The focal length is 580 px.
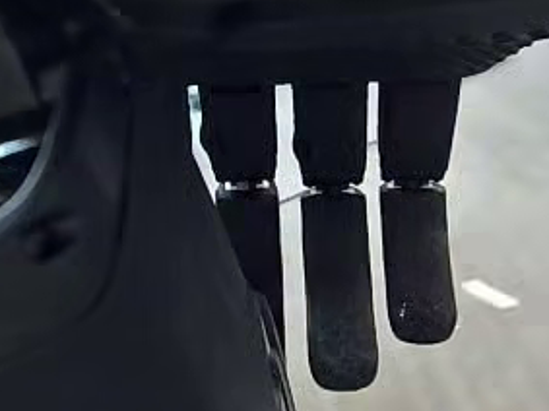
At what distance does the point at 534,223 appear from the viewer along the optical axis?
718 millimetres

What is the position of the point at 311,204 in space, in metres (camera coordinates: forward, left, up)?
(0.150, -0.009, 0.000)

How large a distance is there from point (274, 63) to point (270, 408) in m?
0.053

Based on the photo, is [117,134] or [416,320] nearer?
[117,134]

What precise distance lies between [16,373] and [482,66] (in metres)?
0.077

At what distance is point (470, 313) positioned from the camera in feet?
2.120

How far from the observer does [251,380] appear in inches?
3.43

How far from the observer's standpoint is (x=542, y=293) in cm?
63.7

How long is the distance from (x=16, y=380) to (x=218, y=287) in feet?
0.081

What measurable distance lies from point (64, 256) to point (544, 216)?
2.466 feet

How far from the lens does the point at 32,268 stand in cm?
5.8

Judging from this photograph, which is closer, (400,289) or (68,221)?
(68,221)

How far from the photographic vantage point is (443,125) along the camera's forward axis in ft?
0.432

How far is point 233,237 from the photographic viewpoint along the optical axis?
140 millimetres

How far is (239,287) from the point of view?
86mm

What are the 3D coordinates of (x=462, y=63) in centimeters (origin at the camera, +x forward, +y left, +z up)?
(8.9, -3.0, 2.2)

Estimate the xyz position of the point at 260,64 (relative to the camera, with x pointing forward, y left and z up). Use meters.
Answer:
(0.079, 0.002, 0.019)

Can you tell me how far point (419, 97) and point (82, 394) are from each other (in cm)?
9.1

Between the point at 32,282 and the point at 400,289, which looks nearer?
the point at 32,282

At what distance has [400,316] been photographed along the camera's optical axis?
0.154m

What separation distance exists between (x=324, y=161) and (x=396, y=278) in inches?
1.42
